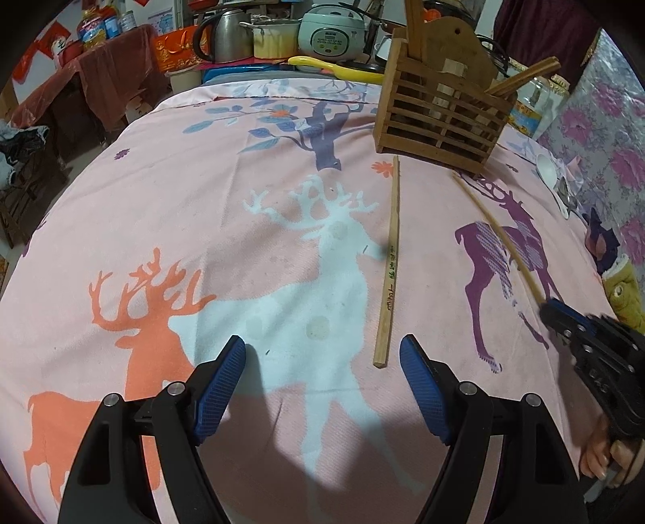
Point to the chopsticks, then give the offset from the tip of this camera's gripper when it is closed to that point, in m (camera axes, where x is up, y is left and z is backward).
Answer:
[390,261], offset (0.043, -0.045, -0.032)

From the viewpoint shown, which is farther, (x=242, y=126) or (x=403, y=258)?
(x=242, y=126)

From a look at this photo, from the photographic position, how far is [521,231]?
21.0 centimetres

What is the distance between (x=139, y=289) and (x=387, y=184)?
215 millimetres

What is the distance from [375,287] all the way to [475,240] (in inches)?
4.53

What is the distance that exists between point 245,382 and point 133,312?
3.27 inches

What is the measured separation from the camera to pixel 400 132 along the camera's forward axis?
0.234 m

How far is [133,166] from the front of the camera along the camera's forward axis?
199mm

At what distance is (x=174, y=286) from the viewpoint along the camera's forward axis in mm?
132

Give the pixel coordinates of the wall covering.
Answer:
(617, 133)

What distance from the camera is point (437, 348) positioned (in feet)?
0.434

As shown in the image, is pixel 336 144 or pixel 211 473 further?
pixel 336 144

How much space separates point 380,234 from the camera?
0.175m

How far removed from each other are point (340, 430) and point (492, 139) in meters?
0.324

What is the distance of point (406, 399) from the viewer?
0.115m

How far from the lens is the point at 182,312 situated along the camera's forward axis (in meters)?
0.124

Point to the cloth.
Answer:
(225, 169)

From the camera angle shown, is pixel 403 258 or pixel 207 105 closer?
pixel 403 258

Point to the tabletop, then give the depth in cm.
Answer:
[169,193], 17.6 cm

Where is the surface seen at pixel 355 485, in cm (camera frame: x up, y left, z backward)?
(-10.1, -1.5, -8.7)

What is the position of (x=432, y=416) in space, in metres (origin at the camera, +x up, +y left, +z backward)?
(-0.051, -0.039, -0.073)
